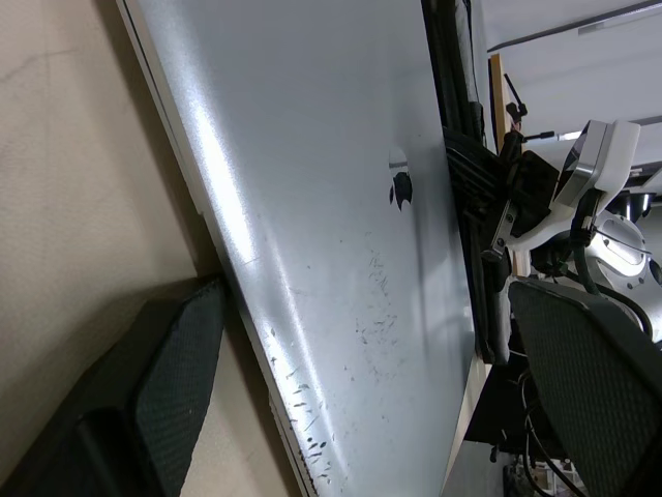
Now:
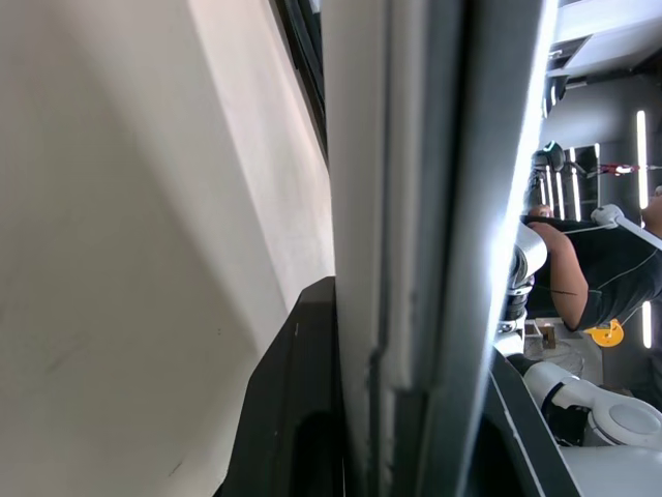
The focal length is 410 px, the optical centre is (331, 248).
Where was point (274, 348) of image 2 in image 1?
on the gripper
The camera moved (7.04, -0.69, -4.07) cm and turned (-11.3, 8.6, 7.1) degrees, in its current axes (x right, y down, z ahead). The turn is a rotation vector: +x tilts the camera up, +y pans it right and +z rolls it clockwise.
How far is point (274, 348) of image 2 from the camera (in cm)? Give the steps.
Match in image 1: it moves with the camera, so can't triangulate
Depth by eye: about 6.7 cm
